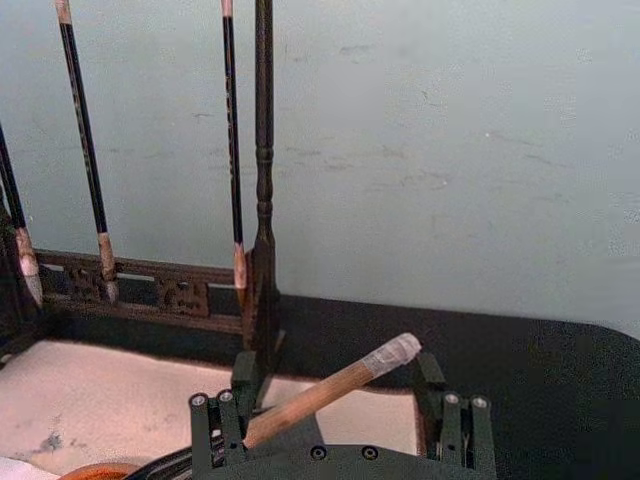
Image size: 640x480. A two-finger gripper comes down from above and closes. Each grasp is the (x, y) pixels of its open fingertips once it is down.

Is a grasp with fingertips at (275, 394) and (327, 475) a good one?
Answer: Yes

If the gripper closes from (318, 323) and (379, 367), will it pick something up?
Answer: No

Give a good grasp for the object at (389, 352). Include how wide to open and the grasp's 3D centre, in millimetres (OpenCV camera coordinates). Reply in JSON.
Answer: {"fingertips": [[298, 387], [337, 453]], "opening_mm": 48, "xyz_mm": [-1, 94, 207]}

